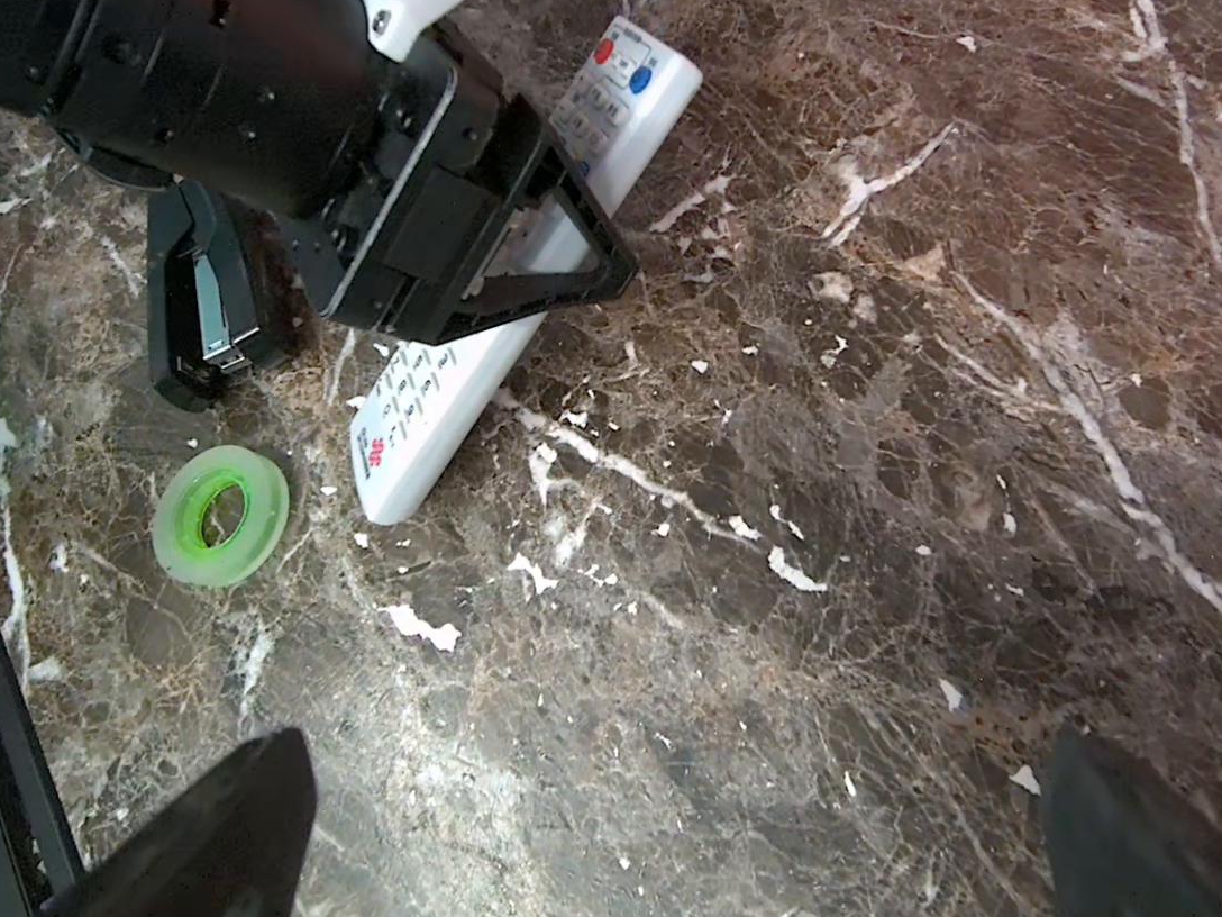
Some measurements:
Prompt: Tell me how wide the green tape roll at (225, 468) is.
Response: roughly 5.2 centimetres

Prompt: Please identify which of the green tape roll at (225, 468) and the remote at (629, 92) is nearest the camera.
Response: the remote

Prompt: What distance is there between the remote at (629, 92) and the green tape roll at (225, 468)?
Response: roughly 21.7 centimetres

